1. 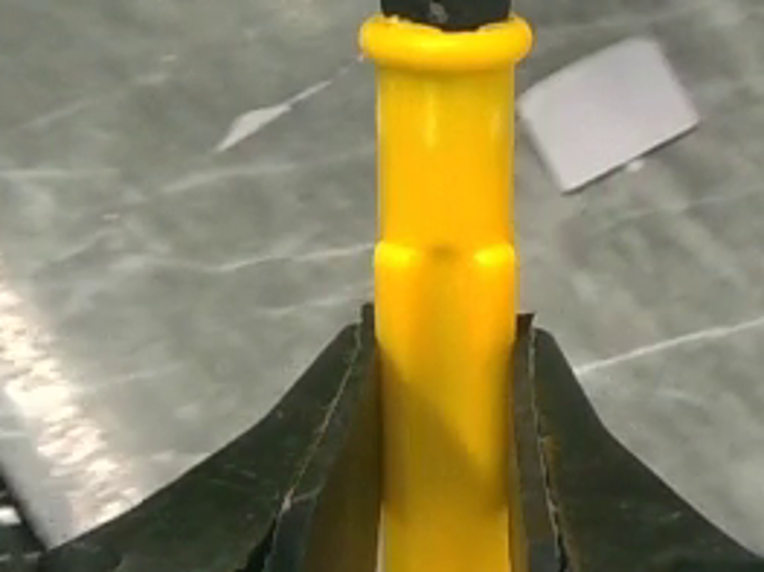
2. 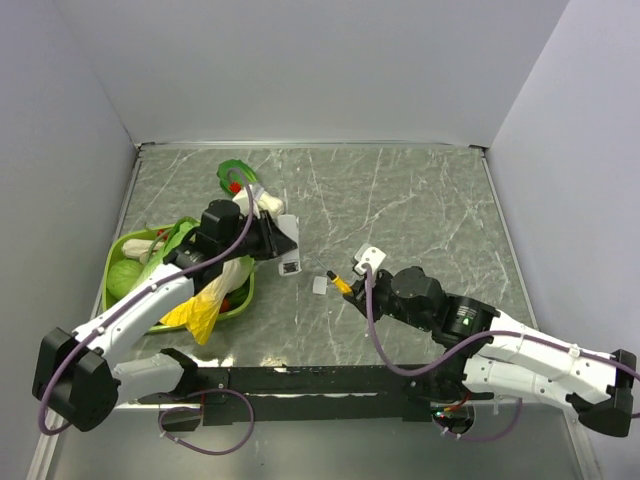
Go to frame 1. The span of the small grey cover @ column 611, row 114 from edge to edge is 35mm.
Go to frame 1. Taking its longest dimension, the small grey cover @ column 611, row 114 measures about 51mm.
